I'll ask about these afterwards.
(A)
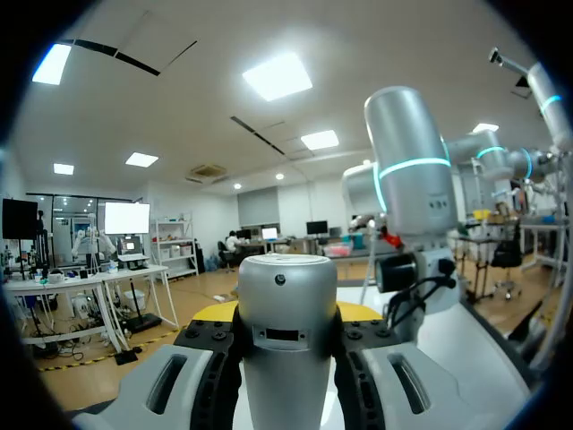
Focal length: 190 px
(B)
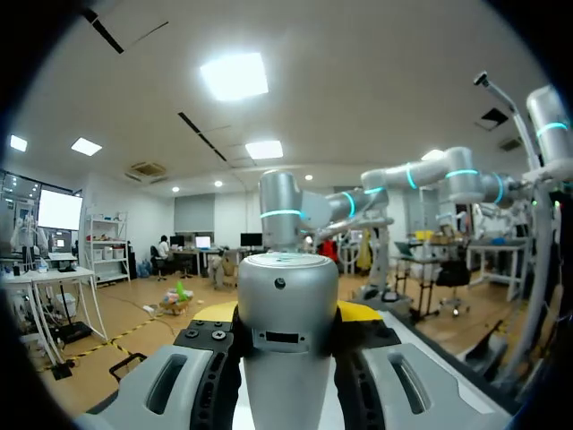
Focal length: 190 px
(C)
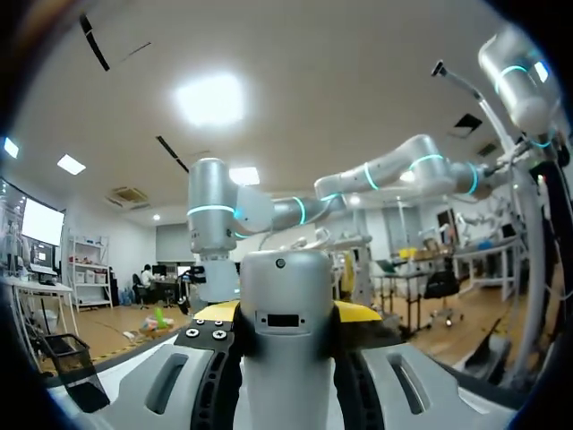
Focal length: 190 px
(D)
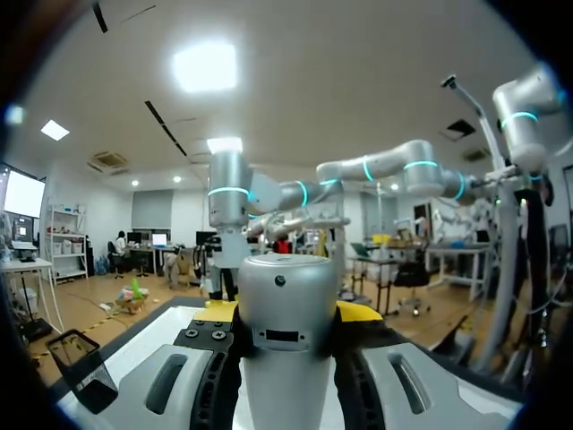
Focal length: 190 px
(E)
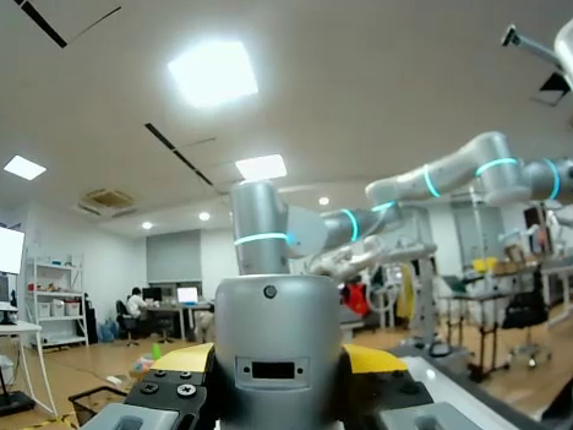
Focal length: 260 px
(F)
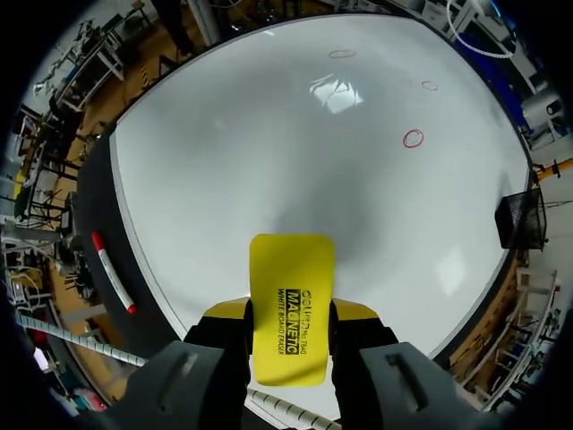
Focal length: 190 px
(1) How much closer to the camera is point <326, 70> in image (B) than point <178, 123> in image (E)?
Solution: 3.0 ft.
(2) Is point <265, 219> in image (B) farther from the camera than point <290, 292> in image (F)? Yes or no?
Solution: Yes.
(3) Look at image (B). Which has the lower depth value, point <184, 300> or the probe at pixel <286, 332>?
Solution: The probe at pixel <286, 332>.
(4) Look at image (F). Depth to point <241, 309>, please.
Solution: Around 0.3 ft.
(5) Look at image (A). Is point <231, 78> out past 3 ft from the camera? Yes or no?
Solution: Yes.
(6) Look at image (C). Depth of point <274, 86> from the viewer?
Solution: Around 5.1 ft.
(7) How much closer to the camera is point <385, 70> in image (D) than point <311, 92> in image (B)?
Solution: 1.6 ft.
